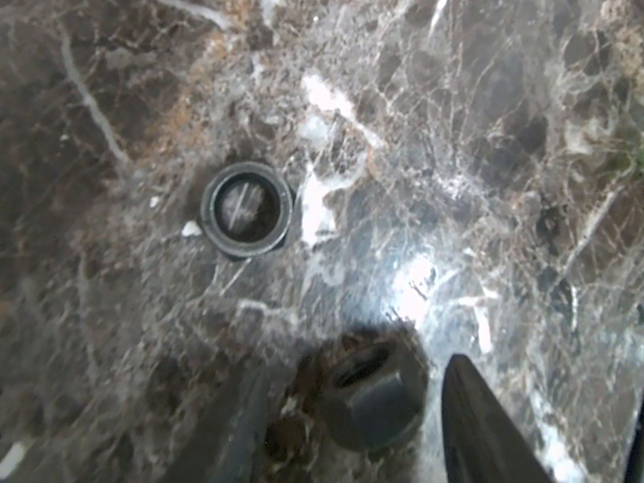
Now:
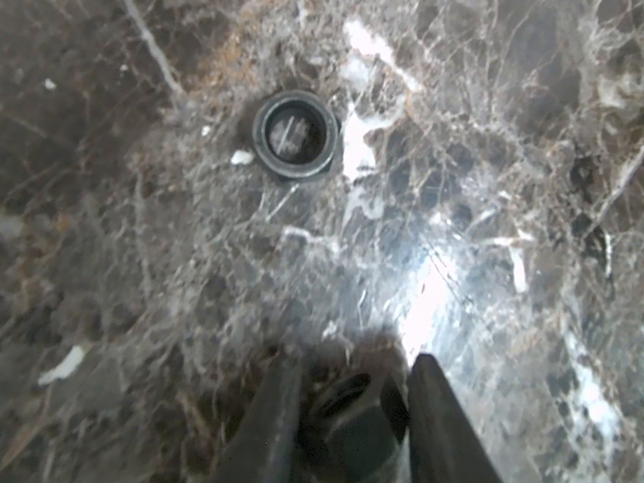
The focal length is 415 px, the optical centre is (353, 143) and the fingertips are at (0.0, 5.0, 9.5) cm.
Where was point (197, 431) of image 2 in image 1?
out of view
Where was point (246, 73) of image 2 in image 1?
[197, 137]
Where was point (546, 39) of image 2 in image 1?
[512, 85]
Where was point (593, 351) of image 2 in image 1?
[558, 409]
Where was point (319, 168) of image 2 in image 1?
[272, 244]
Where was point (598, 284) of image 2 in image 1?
[563, 339]
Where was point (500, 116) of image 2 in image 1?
[465, 169]
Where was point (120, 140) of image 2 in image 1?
[61, 217]
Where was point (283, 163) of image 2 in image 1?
[233, 241]
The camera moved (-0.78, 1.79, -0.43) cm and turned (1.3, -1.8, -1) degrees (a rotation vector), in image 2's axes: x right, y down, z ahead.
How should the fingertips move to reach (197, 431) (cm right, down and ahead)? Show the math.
Same point in image 1: out of view, so can't triangulate
Depth: about 9.4 cm
Right of the camera: about -3.5 cm
Down from the camera: about 6.1 cm
Offset = (right, down, depth) - fingertips = (-3.5, 6.1, 9.4) - (0.0, 5.0, 9.5) = (-3.5, 1.1, -0.1) cm
If I closed now, would that point be between the fingertips? maybe
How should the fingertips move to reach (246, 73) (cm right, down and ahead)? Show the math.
Same point in image 1: (197, 137)
Lens distortion: small
Corrected for the turn = (197, 137) rotated by (-1.3, 1.8, 1) degrees = (212, 144)
Parallax in y = 144 - 73 = 71 px
Pixels from centre = 144 - 143 = 1 px
Depth = (focal length * move down - pixels from centre * move ahead) / parallax = (415 * 1.79 - 1 * (-0.43)) / 71 = (742.85 - (-0.43)) / 71 = 743.28 / 71 = 10.5 cm
Right of the camera = (x - centre x) * depth / focal length = (246 - 353) * 10.5 / 415 = -2.7 cm
Down from the camera = (y - centre y) * depth / focal length = (73 - 143) * 10.5 / 415 = -1.8 cm
Offset = (right, down, depth) - fingertips = (-2.7, -1.8, 10.5) - (0.0, 5.0, 9.5) = (-2.7, -6.8, 1.0) cm
If I closed now, would that point be between the fingertips? no
